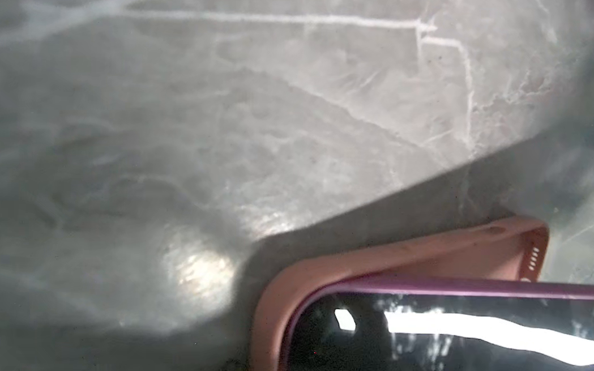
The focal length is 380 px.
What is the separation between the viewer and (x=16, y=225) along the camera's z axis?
0.218 feet

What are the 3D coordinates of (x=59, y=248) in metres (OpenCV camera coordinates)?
(-0.042, 0.010, 0.071)

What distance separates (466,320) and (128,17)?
11.0 cm

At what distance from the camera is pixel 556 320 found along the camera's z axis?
12.1cm

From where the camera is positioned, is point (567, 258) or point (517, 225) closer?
point (517, 225)

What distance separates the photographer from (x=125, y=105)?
0.070m

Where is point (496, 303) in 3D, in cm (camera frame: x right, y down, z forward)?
(6.0, 3.3, 11.1)

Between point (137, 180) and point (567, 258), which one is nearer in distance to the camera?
point (137, 180)

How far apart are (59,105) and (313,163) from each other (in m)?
0.054

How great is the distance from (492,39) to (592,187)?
0.156m

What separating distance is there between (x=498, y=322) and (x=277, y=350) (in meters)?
0.070

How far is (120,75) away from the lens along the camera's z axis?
69mm

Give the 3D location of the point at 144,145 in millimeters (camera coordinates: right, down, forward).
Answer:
(-29, -7, 74)

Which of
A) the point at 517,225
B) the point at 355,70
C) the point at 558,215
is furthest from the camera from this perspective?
the point at 558,215

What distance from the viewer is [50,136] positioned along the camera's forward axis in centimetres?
6.5

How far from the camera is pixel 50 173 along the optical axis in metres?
0.067

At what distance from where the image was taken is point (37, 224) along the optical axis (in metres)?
0.068

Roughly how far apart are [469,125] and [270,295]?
0.090 meters

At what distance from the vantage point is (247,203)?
89 mm

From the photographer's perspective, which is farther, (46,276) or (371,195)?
(371,195)

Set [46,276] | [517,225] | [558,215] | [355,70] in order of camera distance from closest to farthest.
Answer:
[46,276] → [355,70] → [517,225] → [558,215]

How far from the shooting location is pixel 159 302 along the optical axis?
0.084 meters

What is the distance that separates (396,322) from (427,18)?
81 millimetres
